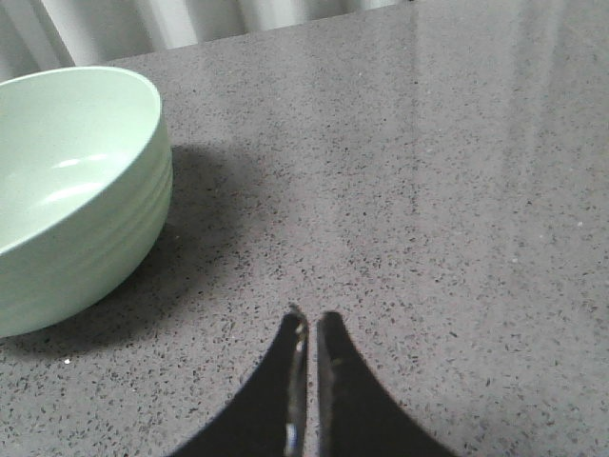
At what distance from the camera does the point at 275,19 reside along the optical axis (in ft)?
1.91

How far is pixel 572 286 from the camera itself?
246mm

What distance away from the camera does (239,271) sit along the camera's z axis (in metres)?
0.29

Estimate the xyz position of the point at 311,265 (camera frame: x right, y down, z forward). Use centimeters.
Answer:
(0.2, 2.9, 28.6)

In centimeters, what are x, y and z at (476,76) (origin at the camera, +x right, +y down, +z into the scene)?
(14.8, -12.5, 41.3)

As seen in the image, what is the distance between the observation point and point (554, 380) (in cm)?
21.2

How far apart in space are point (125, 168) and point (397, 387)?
0.16 m

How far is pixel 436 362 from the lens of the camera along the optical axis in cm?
22.7

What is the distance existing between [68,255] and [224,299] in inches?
3.67

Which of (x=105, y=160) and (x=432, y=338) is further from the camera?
(x=105, y=160)

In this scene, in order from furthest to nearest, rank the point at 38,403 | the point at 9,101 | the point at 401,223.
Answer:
the point at 9,101 → the point at 401,223 → the point at 38,403

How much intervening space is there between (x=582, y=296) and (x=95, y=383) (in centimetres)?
25.8

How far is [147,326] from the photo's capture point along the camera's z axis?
27.1cm

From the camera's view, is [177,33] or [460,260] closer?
[460,260]

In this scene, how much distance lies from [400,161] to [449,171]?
0.04 m

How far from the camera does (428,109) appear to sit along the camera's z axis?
0.39 metres

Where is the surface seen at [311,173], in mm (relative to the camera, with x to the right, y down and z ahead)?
(3, -34, 352)

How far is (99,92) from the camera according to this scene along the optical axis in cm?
31.8

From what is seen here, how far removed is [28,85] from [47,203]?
0.271 feet

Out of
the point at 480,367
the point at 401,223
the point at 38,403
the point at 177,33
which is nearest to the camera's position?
the point at 480,367

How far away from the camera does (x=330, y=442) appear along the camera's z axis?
66 mm

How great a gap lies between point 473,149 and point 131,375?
269 mm

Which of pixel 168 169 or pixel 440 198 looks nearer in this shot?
pixel 168 169
